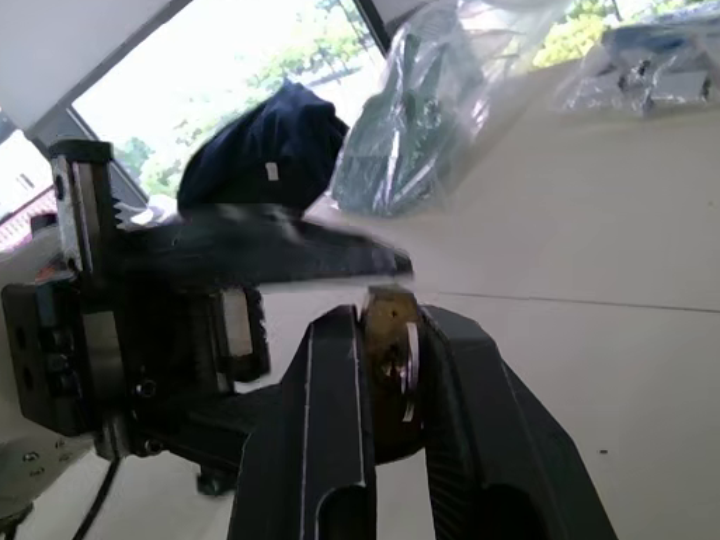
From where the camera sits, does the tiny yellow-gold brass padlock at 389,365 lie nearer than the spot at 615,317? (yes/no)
Yes.
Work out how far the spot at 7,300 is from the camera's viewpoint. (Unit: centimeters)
13.2
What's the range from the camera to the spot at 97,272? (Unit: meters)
0.127
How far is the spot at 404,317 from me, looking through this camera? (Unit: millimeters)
90
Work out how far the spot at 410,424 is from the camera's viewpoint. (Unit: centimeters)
8.5
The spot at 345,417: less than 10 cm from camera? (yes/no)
Yes.
